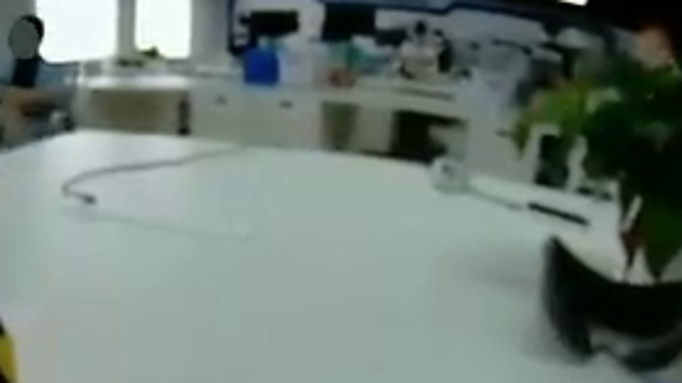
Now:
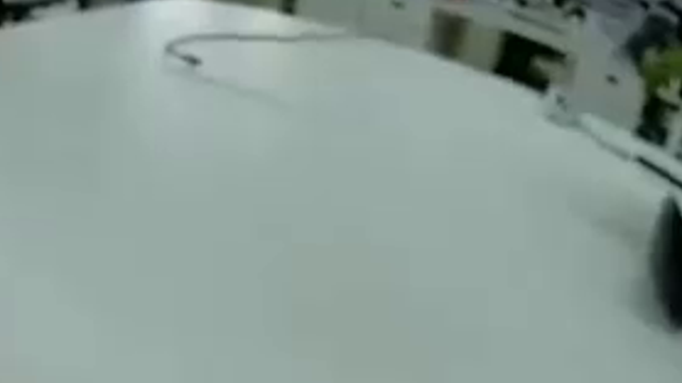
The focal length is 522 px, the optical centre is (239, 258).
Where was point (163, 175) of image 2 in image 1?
[73, 314]
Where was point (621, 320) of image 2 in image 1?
[526, 361]
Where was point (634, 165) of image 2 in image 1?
[526, 213]
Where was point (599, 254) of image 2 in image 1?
[497, 307]
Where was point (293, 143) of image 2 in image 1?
[191, 266]
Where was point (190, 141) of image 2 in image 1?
[95, 278]
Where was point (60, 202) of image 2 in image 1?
out of view
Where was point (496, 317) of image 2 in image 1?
out of view
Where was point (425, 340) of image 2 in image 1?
out of view
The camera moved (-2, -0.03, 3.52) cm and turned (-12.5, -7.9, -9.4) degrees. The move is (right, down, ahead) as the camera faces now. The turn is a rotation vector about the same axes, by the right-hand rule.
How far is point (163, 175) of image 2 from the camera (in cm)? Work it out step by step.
Same point in image 1: (73, 314)
Lens distortion: too large to triangulate
Depth ≈ 42.5 cm
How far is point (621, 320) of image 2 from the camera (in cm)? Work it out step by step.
Same point in image 1: (526, 361)
Lens distortion: too large to triangulate
Depth ≈ 32.6 cm
